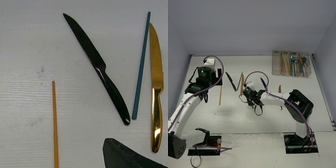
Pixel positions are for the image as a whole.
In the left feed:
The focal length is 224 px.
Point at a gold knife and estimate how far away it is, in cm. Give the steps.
Pixel: (155, 85)
Edge pixels: (156, 31), (157, 151)
Size in the image = √((157 − 156)² + (151 − 31)²) = 120 px
Real size ≈ 19.9 cm
Distance from the camera = focal length × real size / size in the image = 224 × 19.9 / 120 = 37.1 cm
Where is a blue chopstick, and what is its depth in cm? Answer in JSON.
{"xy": [140, 65], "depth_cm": 36.5}
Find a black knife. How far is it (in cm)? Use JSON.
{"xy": [97, 70], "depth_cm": 36.5}
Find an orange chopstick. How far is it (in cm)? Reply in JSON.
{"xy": [54, 130], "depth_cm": 35.7}
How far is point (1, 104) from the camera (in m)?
0.366
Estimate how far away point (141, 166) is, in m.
0.093
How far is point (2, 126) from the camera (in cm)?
36.2
